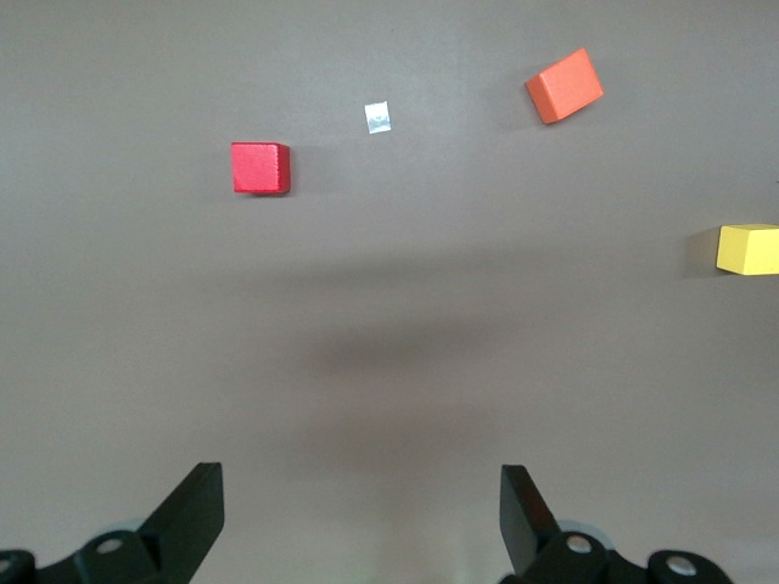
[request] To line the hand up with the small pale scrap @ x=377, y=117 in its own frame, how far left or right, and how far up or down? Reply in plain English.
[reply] In the tool frame, pointing the fingers straight at the small pale scrap @ x=377, y=117 calls for a shift of 0.007 m to the left and 0.226 m up.
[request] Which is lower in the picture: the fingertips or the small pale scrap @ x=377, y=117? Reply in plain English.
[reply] The fingertips are lower in the picture.
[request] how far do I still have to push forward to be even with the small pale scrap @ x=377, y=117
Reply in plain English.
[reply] 0.366 m forward.
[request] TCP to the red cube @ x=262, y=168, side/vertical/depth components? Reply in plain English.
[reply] Shift 0.123 m to the left, 0.165 m up and 0.329 m forward.
